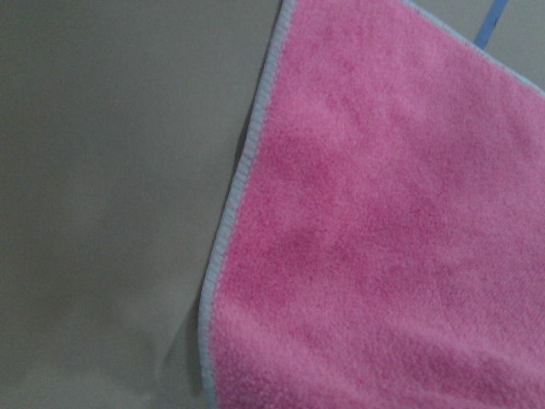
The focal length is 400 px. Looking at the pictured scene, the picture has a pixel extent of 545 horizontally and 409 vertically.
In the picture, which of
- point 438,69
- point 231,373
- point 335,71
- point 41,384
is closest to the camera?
point 41,384

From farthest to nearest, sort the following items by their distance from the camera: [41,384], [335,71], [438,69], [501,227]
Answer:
[501,227] > [438,69] > [335,71] > [41,384]

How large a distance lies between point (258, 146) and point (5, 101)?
3.98 inches

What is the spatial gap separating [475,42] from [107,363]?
0.276 m

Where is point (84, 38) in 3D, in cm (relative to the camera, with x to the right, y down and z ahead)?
(-7.5, -6.7, 15.7)

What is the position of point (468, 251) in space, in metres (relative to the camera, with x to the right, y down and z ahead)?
(0.120, 0.028, 0.243)

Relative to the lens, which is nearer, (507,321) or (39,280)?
(39,280)

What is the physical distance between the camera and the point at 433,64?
235 millimetres

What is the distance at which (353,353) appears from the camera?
0.657ft

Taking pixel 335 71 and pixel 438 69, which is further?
pixel 438 69

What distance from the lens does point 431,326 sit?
8.78 inches

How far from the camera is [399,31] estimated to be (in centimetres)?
22.5

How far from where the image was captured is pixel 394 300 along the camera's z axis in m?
0.215

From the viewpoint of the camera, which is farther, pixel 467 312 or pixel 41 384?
pixel 467 312

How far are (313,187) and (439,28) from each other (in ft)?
0.440

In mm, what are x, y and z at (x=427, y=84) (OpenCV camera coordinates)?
(91, -71, 233)

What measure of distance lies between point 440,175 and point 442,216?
0.024m

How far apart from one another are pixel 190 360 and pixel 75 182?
8.9 cm

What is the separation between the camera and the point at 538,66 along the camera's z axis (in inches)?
11.08

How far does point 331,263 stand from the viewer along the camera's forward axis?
0.656 ft

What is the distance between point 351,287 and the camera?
20.4cm

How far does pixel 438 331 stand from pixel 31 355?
7.93 inches

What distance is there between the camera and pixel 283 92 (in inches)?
7.56
